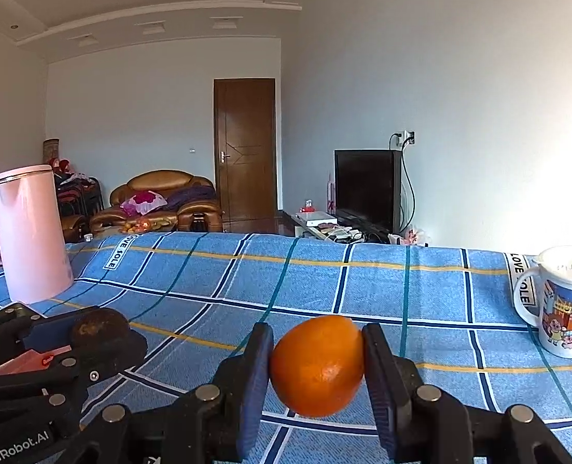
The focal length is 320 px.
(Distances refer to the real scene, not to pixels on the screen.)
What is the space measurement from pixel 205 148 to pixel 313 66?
1.97m

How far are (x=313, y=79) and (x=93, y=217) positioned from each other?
284.4 cm

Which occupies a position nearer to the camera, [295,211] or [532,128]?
[532,128]

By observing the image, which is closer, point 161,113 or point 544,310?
point 544,310

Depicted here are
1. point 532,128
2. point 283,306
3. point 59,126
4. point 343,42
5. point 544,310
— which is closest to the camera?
point 544,310

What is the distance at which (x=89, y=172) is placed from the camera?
12.501 feet

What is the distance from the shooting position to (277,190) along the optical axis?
4.69 meters

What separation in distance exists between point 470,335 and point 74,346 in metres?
0.34

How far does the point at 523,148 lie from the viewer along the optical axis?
911mm

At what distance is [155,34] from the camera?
3449 mm

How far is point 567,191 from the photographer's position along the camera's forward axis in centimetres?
74.5

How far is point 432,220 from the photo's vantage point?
1.50 meters

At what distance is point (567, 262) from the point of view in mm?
228

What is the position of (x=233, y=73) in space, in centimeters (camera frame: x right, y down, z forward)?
(-78.5, -225.3, 409.3)

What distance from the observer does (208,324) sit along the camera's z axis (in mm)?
345

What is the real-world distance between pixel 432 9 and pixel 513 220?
1139 millimetres

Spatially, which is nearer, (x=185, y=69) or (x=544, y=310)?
(x=544, y=310)

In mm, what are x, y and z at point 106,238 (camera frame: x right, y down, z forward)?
(-355, 9, 556)

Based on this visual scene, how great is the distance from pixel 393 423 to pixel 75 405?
4.29 inches

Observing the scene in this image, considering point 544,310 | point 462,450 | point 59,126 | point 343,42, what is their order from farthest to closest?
point 59,126
point 343,42
point 544,310
point 462,450

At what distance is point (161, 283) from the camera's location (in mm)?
437

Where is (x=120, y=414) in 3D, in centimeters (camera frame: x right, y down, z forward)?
(-4.5, 4.6, 6.5)

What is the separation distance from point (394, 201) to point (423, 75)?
704 mm
